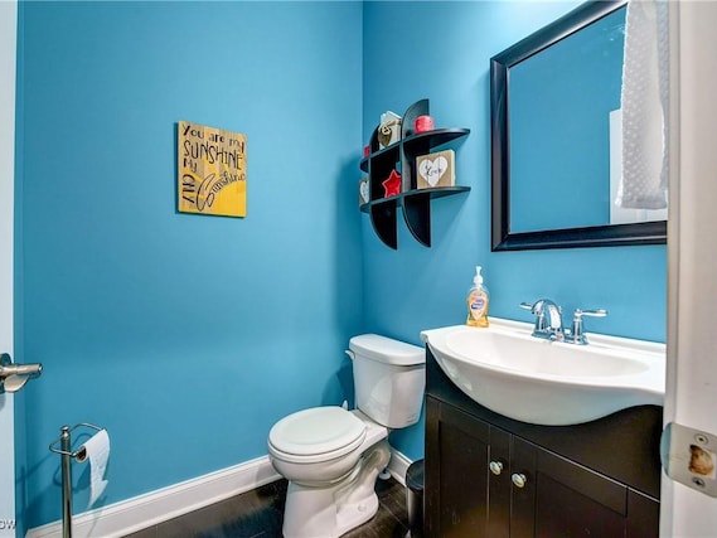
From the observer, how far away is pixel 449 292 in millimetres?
1393

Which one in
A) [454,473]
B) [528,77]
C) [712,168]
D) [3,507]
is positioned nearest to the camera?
[712,168]

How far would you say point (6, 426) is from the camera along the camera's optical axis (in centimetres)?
53

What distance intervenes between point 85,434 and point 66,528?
1.08 feet

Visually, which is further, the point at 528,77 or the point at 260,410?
the point at 260,410

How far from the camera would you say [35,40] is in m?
1.10

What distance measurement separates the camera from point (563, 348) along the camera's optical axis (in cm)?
89

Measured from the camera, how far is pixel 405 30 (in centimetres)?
160

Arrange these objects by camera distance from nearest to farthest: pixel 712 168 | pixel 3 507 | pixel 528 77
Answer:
pixel 712 168, pixel 3 507, pixel 528 77

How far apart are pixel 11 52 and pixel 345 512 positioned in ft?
5.69

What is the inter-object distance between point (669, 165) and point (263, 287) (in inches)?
58.5

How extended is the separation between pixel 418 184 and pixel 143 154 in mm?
1164

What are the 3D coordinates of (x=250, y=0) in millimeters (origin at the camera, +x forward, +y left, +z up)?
(1508, 520, 1280)

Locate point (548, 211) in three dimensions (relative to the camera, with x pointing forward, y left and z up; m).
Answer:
(1.07, -0.62, 0.19)

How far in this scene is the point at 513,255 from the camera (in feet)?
3.81

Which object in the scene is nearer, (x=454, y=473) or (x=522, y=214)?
(x=454, y=473)

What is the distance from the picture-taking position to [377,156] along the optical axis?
1.56 meters

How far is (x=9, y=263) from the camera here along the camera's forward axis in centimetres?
56

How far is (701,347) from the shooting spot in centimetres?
30

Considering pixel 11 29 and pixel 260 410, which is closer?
pixel 11 29

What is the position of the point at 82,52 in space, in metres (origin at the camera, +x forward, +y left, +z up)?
(1.18, 1.05, 0.82)

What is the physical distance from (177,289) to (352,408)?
1156 mm

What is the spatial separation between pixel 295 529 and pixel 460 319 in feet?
3.42
